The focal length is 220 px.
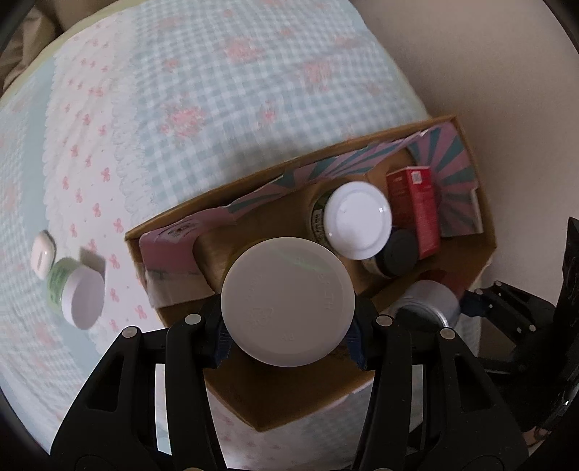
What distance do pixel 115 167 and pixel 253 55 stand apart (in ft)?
0.674

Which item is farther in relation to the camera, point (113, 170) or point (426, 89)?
point (426, 89)

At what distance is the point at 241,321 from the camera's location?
0.259ft

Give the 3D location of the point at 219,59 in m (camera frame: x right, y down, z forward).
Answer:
(-0.084, -0.196, 0.204)

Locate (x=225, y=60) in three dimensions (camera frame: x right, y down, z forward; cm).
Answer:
(-7.6, -19.5, 20.5)

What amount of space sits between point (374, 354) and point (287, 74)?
27.6cm

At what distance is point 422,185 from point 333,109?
0.442 ft

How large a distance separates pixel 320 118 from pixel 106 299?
31.2 centimetres

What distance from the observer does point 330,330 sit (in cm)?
7.9

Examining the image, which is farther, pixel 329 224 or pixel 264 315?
pixel 329 224

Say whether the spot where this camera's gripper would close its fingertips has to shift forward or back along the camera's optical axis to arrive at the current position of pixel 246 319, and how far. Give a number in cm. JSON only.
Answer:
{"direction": "back", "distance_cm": 5.1}

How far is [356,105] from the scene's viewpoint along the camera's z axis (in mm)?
243

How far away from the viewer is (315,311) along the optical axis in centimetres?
8.1

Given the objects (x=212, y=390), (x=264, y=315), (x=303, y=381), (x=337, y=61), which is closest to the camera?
(x=264, y=315)

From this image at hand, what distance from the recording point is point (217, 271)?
0.191m

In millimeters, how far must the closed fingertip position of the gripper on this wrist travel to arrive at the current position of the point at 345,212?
73

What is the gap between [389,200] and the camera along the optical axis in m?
0.233

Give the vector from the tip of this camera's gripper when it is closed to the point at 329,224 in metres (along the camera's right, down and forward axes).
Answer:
(0.030, -0.035, 0.036)

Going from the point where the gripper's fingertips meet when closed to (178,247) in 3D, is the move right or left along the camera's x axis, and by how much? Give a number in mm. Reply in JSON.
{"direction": "left", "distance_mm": 87}

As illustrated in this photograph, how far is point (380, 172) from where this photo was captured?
0.768 ft

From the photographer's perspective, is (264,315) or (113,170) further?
(113,170)

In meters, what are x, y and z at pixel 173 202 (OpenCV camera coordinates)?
(-0.112, -0.021, 0.196)

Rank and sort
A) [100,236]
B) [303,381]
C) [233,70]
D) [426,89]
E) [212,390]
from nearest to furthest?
1. [212,390]
2. [303,381]
3. [100,236]
4. [233,70]
5. [426,89]

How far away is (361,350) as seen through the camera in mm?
71

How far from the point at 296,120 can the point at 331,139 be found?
1.79 inches

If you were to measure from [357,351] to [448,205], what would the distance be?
0.755ft

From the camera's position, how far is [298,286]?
0.277 feet
